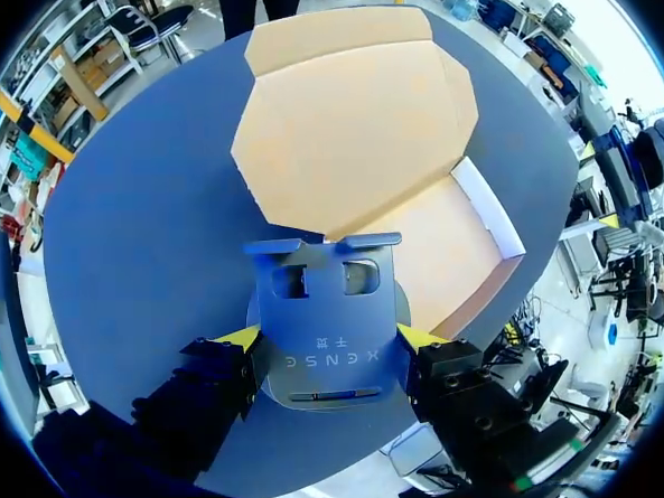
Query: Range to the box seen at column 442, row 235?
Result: 247 millimeters from the camera.
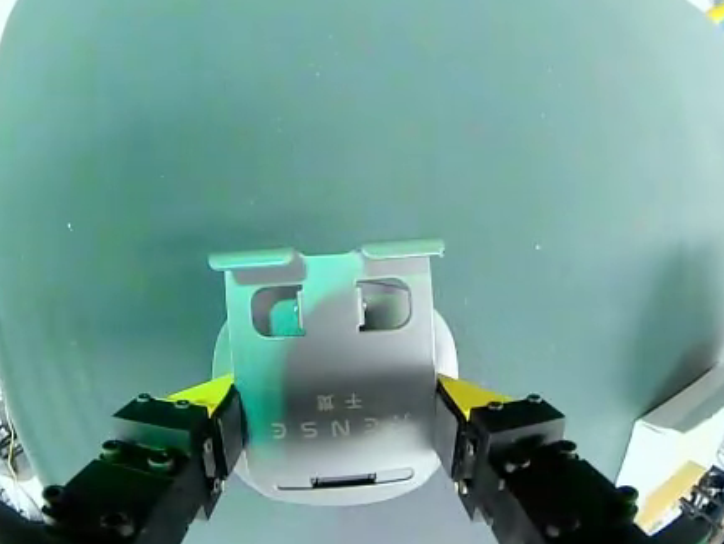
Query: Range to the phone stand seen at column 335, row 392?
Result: 98 millimeters from the camera.
